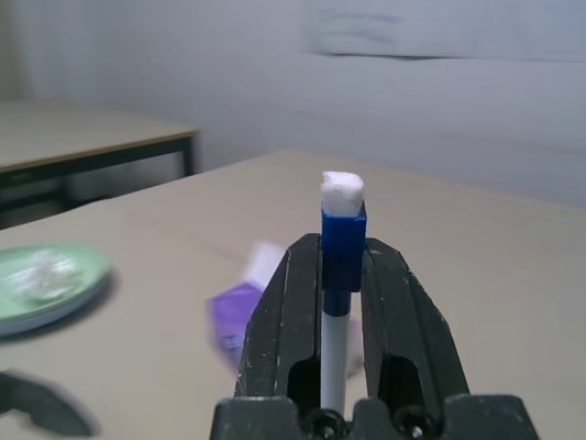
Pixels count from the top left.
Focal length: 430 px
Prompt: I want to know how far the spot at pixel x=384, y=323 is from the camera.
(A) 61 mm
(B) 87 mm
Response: (B) 87 mm

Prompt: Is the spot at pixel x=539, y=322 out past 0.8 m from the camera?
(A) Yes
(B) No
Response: (B) No

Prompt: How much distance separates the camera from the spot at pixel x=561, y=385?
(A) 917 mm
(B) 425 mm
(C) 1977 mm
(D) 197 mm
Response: (B) 425 mm

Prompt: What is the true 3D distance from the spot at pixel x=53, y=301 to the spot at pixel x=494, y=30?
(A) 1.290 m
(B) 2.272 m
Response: (A) 1.290 m

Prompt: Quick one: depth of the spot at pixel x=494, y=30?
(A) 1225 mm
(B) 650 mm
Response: (A) 1225 mm

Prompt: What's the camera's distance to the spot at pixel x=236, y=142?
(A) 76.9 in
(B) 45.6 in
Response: (A) 76.9 in

